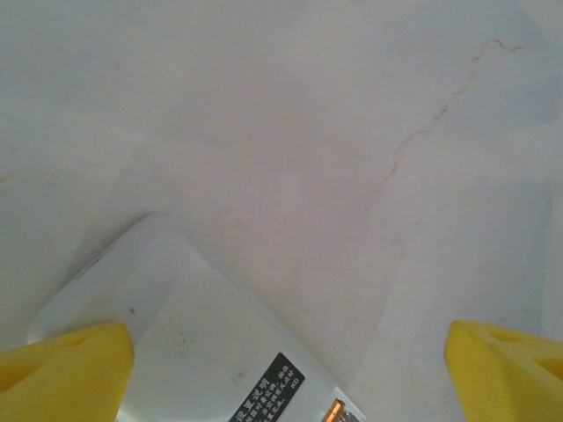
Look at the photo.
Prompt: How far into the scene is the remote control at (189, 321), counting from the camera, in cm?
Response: It's roughly 10.5 centimetres from the lens.

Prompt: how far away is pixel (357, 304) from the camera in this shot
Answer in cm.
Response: About 17.2 centimetres.

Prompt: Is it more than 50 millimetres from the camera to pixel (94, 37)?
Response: yes

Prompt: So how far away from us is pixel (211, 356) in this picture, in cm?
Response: 10.8 centimetres from the camera.

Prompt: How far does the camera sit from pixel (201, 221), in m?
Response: Approximately 0.126 metres.

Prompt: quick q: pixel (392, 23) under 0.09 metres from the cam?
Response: no

